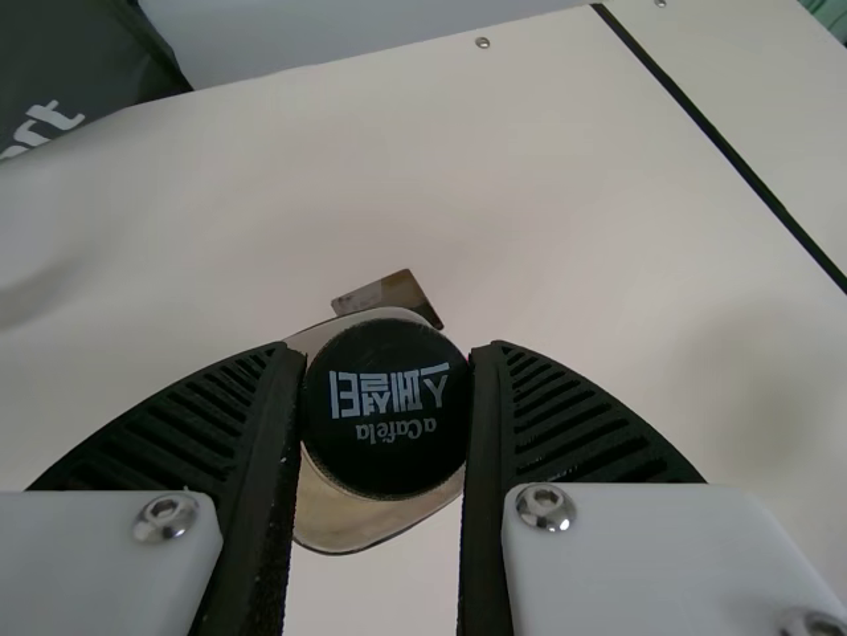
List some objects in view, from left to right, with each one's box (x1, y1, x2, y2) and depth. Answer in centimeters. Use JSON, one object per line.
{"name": "dark gray bag", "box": [0, 0, 191, 160], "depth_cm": 29.1}
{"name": "brown card", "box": [331, 269, 443, 330], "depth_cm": 36.0}

